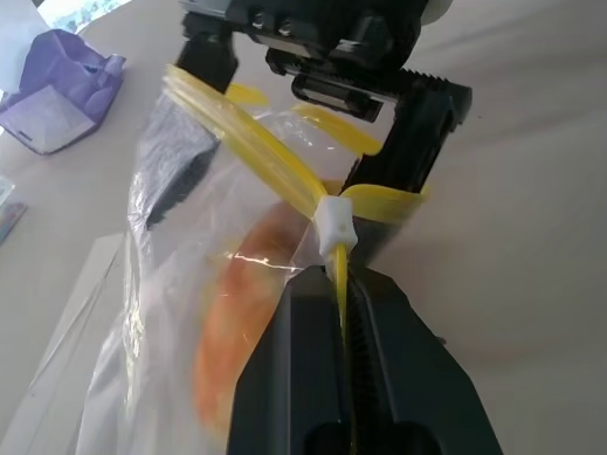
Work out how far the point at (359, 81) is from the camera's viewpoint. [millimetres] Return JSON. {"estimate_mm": 162}
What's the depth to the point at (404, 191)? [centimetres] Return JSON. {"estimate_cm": 14}
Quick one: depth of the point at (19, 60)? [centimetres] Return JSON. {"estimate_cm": 44}
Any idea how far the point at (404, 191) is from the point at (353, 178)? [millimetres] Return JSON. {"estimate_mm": 16}
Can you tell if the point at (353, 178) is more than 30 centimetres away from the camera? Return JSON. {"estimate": false}
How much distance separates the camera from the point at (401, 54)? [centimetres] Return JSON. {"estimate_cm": 15}
